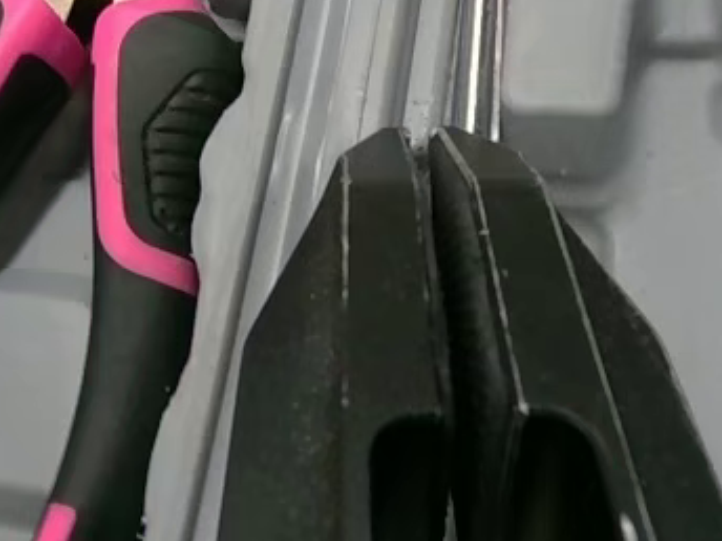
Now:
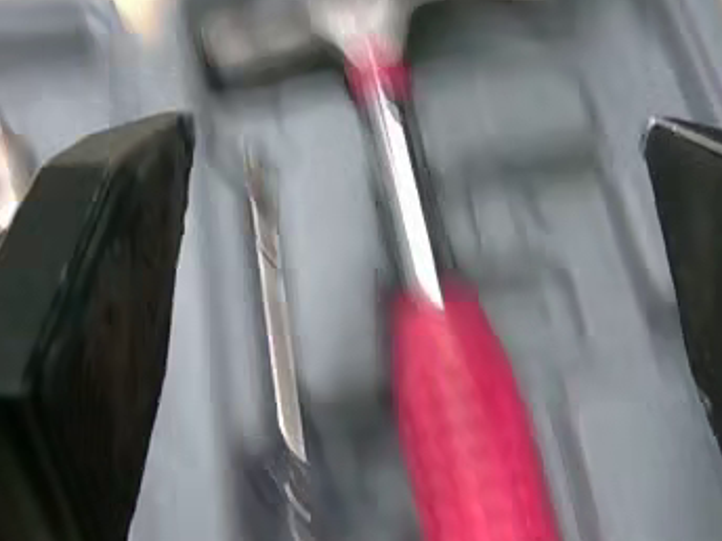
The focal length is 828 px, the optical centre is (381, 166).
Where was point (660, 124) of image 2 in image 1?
on the gripper
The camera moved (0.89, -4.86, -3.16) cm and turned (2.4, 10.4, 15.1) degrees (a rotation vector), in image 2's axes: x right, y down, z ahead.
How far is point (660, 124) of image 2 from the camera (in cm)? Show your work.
Match in image 1: it moves with the camera, so can't triangulate
Estimated depth ≈ 9.9 cm
